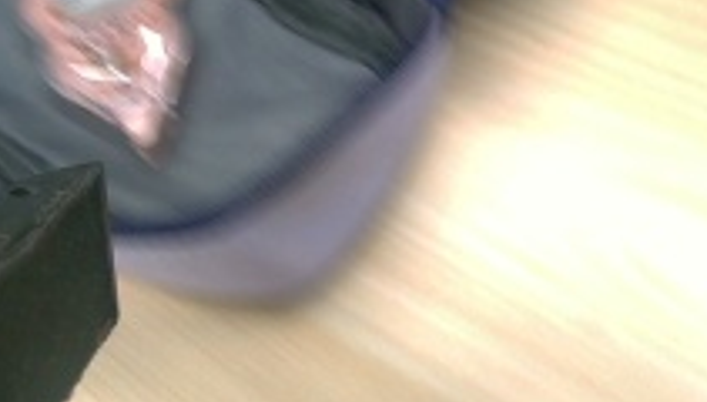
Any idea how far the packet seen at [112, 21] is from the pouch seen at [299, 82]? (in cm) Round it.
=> roughly 6 centimeters
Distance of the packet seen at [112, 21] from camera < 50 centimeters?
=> yes
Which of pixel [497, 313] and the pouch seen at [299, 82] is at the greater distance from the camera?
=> the pouch seen at [299, 82]
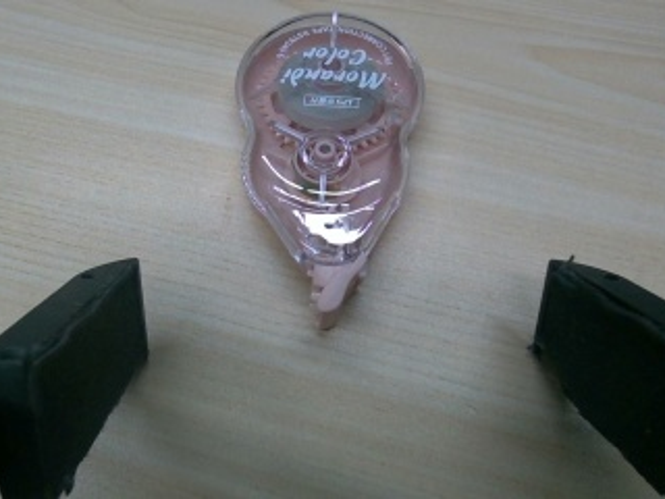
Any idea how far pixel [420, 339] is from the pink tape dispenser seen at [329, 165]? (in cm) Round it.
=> roughly 5 centimeters
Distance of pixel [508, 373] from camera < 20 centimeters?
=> yes
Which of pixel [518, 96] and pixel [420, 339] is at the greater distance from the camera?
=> pixel [518, 96]
